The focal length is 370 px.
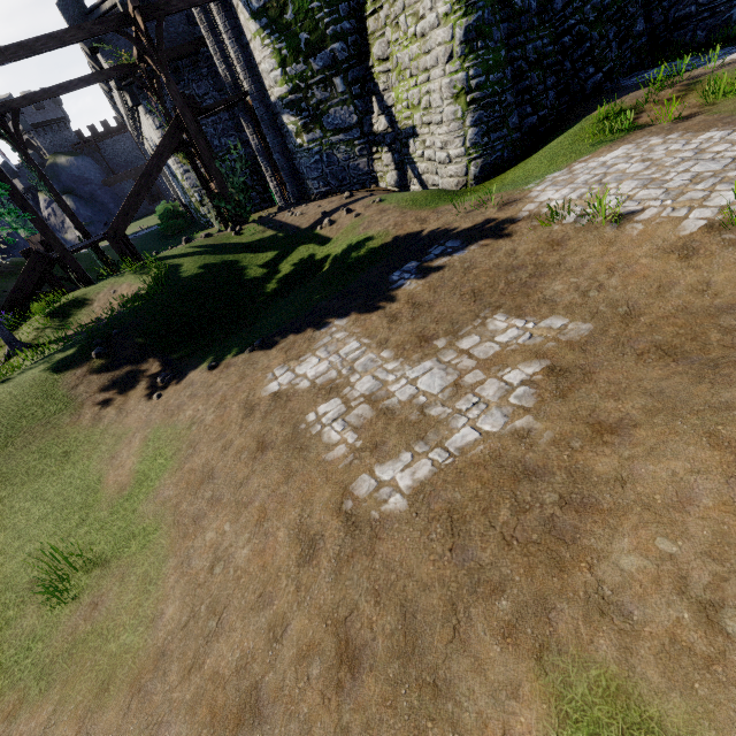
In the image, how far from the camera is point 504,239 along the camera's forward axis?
22.0ft

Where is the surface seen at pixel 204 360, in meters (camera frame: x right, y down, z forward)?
(-3.49, -0.16, 7.84)

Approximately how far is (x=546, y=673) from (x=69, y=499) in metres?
6.86

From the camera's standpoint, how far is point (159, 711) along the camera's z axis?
299 centimetres

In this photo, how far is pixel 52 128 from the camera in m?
50.3

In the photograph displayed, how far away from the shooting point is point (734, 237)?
4277 millimetres

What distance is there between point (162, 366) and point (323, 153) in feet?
36.3

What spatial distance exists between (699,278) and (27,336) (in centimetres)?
1664

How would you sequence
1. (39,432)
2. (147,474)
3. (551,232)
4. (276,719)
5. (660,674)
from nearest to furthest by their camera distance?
1. (660,674)
2. (276,719)
3. (147,474)
4. (551,232)
5. (39,432)

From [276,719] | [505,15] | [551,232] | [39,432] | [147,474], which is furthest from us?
[505,15]

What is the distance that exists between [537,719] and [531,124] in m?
12.9

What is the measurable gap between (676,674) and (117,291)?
14928 mm

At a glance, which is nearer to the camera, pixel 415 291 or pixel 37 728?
pixel 37 728

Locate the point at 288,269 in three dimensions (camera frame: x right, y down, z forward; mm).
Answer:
(-2343, -2883, 10789)

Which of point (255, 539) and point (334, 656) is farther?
point (255, 539)

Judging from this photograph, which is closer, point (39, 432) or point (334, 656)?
point (334, 656)

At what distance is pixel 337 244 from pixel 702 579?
9.87 metres

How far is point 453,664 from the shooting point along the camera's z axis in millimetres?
2416

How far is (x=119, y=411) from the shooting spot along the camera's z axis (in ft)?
24.3

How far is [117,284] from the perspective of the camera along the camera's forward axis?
12555mm

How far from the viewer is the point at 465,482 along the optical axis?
3.39 metres

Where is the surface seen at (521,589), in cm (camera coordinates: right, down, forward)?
(106, 153, 254)

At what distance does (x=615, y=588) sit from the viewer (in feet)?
7.55
